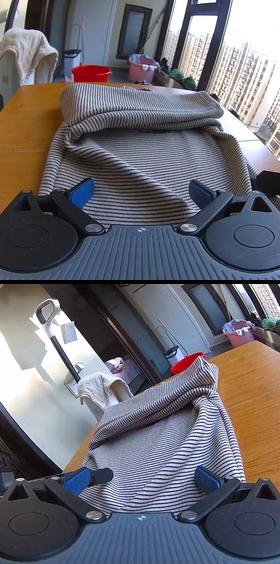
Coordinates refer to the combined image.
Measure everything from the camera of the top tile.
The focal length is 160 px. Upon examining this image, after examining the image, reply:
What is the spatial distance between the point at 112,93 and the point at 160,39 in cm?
257.6

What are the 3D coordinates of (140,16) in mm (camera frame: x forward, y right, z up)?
(1980, 13, 1927)

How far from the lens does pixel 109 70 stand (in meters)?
1.240

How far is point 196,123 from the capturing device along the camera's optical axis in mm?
259

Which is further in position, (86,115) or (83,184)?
(86,115)

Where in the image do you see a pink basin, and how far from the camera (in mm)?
[141, 70], 1933 mm

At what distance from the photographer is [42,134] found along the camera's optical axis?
0.676 feet

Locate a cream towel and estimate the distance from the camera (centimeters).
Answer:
[28,54], 31.8 centimeters

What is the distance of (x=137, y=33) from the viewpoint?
216.1 centimetres

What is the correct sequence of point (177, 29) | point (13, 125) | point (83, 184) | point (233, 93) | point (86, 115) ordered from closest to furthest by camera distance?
point (83, 184)
point (86, 115)
point (13, 125)
point (233, 93)
point (177, 29)

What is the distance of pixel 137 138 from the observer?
0.227 metres

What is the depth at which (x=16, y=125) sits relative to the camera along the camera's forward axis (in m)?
0.207

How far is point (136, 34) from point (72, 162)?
2627 millimetres

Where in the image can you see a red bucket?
[91,73]

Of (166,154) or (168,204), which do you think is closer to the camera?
(168,204)

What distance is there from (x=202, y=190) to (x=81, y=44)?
249.3 cm

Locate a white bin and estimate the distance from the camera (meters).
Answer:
(71, 62), 1.682 meters

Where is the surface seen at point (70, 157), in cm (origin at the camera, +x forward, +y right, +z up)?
(16.9, -7.7, -1.9)

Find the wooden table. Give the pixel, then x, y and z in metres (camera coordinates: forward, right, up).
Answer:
(11, 133), at (0.190, -0.199, 0.010)

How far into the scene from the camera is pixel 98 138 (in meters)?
0.210

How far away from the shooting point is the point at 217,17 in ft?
3.389

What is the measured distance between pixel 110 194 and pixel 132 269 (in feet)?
0.375
